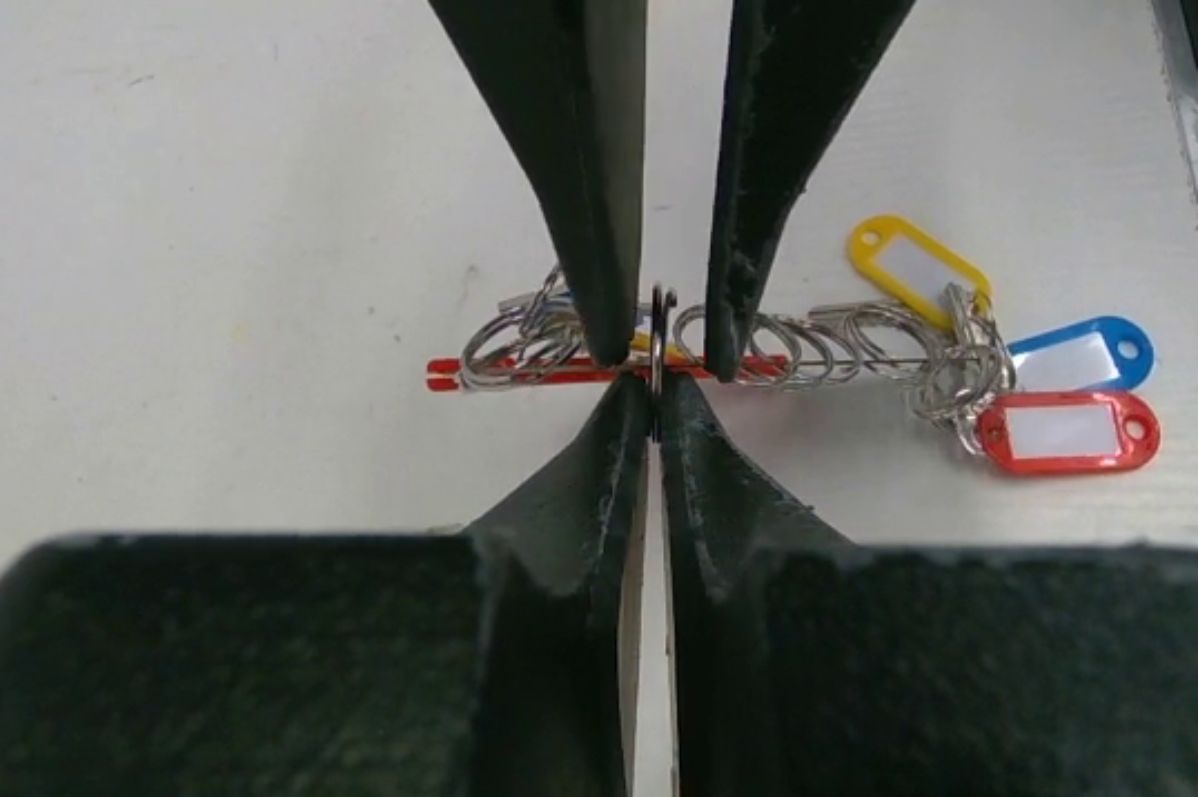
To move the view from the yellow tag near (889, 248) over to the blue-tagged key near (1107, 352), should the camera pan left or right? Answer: right
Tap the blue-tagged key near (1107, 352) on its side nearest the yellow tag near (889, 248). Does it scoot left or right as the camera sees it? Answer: right
